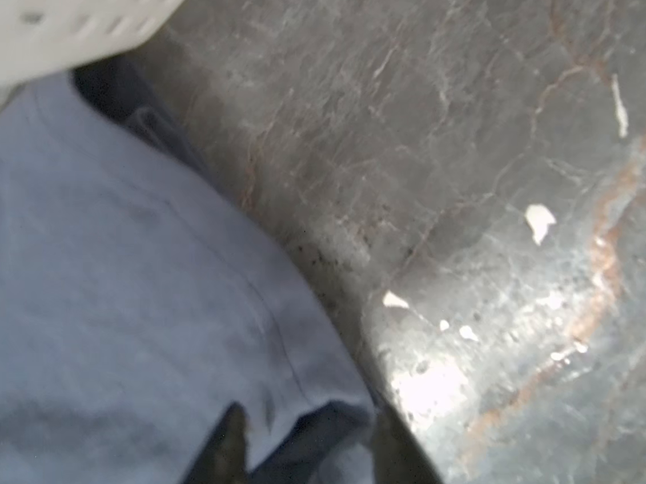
Now determine: the spot at pixel (51,394) or the spot at pixel (389,67), which is farther from the camera?
(1) the spot at pixel (51,394)
(2) the spot at pixel (389,67)
(1)
Using depth, how far is the spot at pixel (51,394) from the spot at pixel (622,364)?
(1) 4.0 inches
(2) 7.6 inches
(3) 14.6 inches
(4) 2.1 inches
(2)
Could you estimate how far the spot at pixel (449,172) is from the camera?
(1) 4.4 inches
(2) 2.7 inches
(1)
Say the depth of the spot at pixel (23,273).
(1) 10.6 inches
(2) 5.4 inches
(3) 1.4 inches
(4) 2.7 inches
(2)
